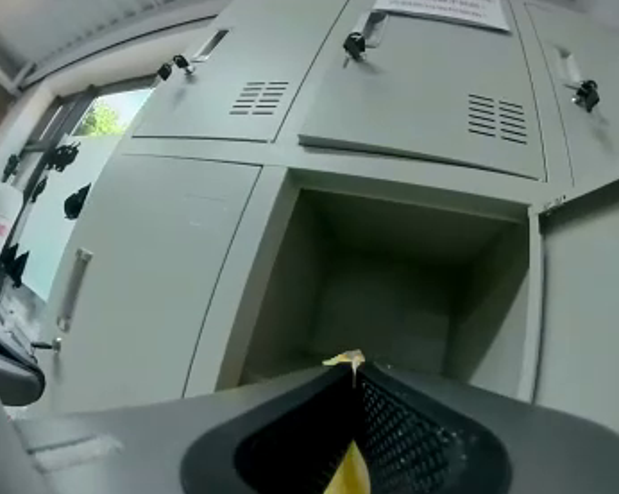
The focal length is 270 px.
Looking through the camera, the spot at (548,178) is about 19.2 centimeters away.
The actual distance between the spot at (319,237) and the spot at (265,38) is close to 35.7 centimeters.
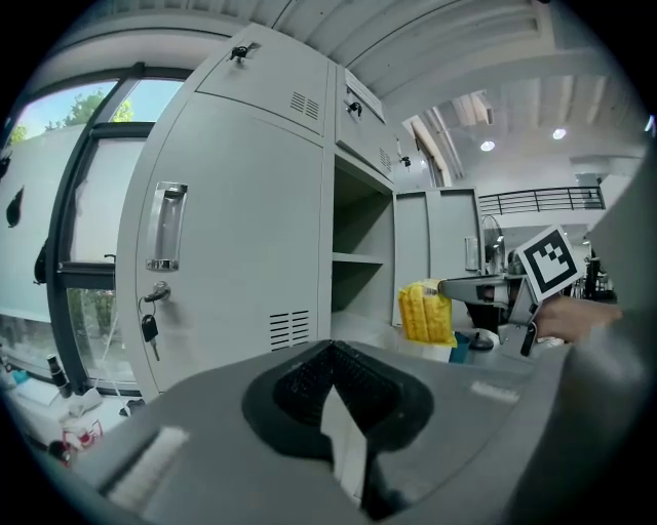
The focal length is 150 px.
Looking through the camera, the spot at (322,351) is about 9.2 centimeters away.
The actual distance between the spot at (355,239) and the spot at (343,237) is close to 7.1 centimeters.
